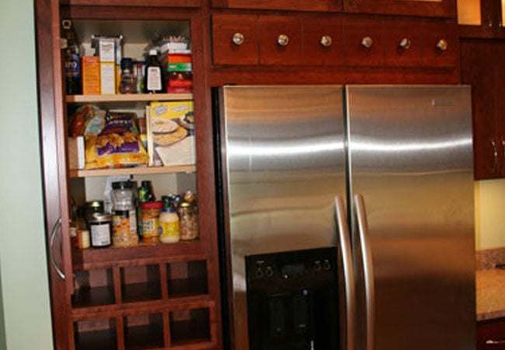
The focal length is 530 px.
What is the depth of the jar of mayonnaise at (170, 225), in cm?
183.5
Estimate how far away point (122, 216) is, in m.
1.81
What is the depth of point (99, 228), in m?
1.77
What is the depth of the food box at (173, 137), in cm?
184.6
